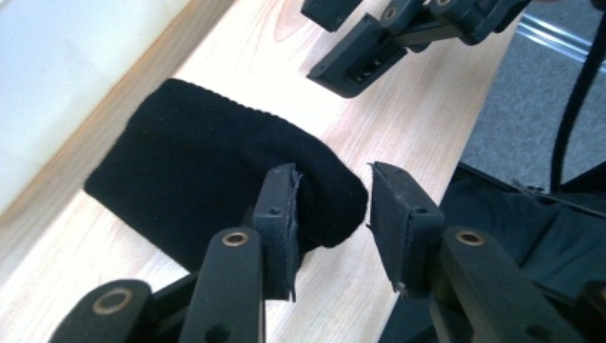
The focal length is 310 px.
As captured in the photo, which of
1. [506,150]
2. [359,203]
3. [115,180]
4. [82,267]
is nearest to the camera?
[359,203]

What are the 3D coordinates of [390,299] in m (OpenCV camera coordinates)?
(0.045, 0.065, 0.157)

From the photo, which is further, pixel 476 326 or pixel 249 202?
pixel 249 202

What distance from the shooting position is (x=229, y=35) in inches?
7.90

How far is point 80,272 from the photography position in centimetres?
15.7

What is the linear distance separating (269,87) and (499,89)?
94.8 centimetres

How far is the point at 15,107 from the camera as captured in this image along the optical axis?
5.30 inches

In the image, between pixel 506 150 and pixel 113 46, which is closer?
pixel 113 46

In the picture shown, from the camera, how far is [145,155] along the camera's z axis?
13.5cm

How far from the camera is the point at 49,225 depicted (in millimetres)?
163

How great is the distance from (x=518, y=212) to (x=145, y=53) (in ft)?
0.964

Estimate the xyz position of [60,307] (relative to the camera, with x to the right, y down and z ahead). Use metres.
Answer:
(-0.119, 0.067, 0.152)

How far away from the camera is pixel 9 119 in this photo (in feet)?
0.442

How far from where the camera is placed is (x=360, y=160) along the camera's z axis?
178mm

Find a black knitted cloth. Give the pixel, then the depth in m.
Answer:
[207, 177], 0.134 m

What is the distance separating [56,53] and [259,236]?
139 millimetres

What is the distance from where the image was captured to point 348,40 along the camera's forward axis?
4.95 inches

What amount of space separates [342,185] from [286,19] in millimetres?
147
